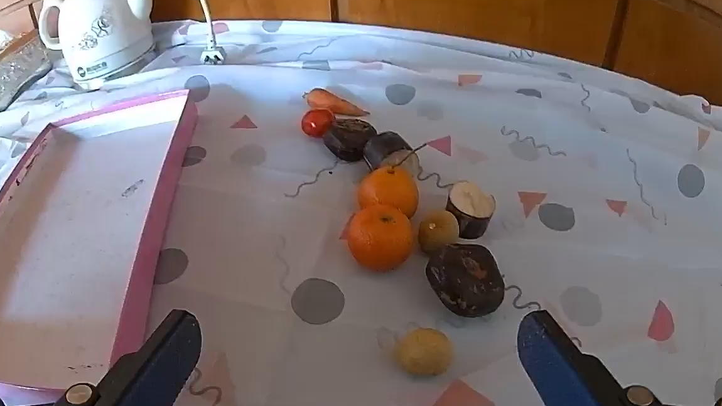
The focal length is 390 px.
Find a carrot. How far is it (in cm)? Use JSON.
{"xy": [319, 98], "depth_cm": 36.7}
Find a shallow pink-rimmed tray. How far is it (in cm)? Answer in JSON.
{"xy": [51, 299], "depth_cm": 19.7}
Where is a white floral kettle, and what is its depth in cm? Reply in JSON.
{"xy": [103, 24], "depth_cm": 41.4}
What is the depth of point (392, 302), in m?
0.217
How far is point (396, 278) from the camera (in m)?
0.230
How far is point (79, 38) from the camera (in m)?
0.409
